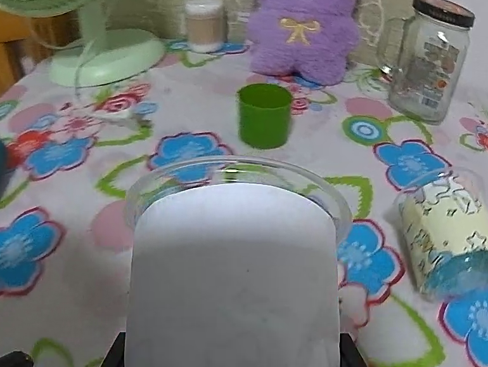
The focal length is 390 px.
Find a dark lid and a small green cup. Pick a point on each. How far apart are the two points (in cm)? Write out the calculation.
Dark lid: at (438, 7), depth ≈ 30.6 cm
Small green cup: at (266, 105), depth ≈ 36.6 cm
Gap across the image ≈ 20.7 cm
Depth gap = 36.6 - 30.6 = 6.0 cm
Total distance = sqrt(gap across the image^2 + depth gap^2) = sqrt(20.7^2 + 6.0^2) = 21.6 cm
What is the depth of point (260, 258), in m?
0.090
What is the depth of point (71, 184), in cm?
33.4
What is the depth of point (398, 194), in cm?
32.5
